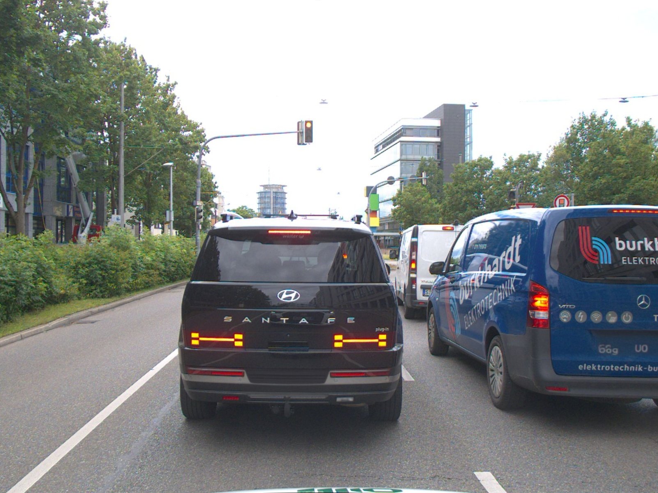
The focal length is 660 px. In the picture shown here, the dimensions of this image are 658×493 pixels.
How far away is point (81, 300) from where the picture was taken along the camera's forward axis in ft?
53.1

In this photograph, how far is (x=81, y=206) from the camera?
42.2 metres

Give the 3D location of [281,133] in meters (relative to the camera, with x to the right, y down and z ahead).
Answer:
(-2.02, -4.60, 28.26)

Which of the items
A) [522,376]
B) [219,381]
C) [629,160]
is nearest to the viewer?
[219,381]

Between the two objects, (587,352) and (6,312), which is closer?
(587,352)

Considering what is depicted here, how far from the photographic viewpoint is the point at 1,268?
11.7 m

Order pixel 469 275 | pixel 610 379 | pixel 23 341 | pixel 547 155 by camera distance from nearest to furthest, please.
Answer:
pixel 610 379 → pixel 469 275 → pixel 23 341 → pixel 547 155

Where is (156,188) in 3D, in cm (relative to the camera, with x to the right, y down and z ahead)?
(-1252, -400, 4780)

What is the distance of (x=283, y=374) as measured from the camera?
193 inches

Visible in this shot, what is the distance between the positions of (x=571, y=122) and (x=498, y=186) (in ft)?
35.9

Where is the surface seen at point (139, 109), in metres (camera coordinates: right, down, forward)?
(-12.78, -8.81, 44.41)

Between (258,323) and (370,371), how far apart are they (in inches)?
35.5

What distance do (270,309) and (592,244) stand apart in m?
2.72

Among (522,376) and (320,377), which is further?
(522,376)

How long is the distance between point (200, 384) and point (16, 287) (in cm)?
893

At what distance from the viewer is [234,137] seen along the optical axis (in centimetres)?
2858

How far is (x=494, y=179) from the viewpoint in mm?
62243

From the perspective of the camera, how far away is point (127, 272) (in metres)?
18.4

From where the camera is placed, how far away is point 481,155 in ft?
225

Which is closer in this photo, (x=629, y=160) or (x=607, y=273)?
(x=607, y=273)

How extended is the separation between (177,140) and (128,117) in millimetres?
6942

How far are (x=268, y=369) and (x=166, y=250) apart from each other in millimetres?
18746

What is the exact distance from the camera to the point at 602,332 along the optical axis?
218 inches
